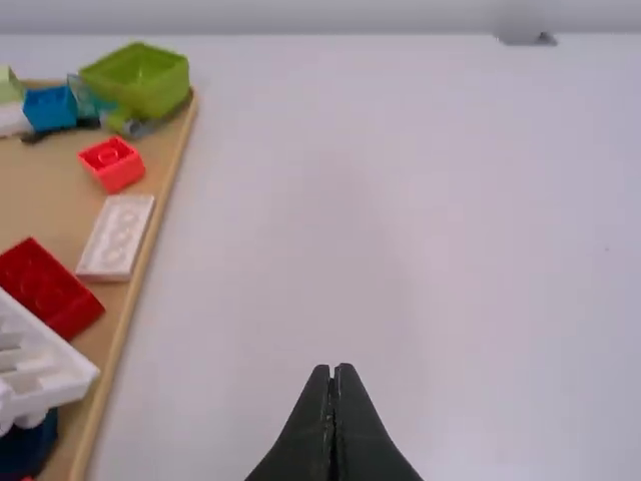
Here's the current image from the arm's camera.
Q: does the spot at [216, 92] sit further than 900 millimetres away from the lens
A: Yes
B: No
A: B
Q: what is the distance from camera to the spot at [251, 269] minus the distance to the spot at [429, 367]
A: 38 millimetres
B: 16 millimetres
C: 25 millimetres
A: A
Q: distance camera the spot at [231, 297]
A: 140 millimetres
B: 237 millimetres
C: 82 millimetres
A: B
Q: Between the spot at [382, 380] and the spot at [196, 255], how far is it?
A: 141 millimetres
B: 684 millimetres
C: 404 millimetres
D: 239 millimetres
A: A
